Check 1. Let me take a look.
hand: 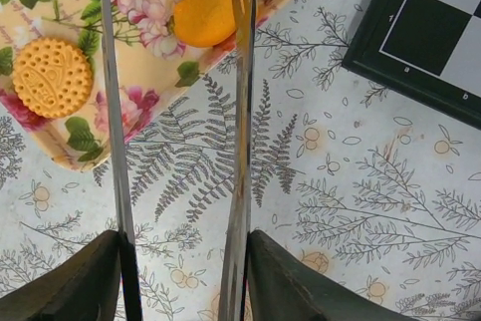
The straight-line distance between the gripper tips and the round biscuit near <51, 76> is 16 cm.
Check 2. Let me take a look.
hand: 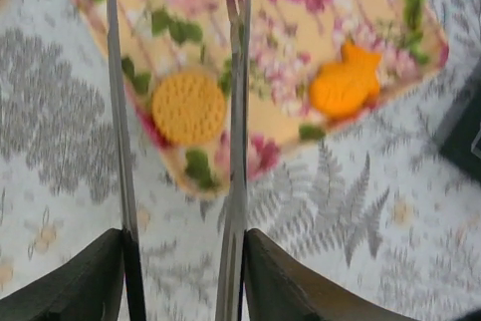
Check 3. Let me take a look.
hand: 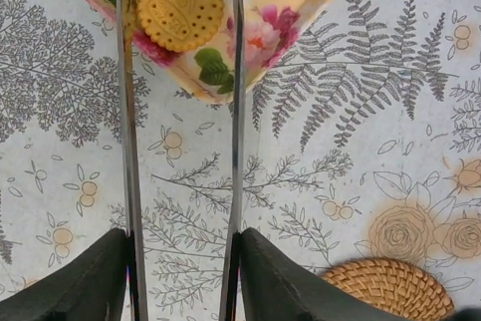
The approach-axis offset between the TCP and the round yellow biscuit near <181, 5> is 14 cm.
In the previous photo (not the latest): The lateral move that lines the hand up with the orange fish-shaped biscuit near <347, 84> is 11 cm to the right.
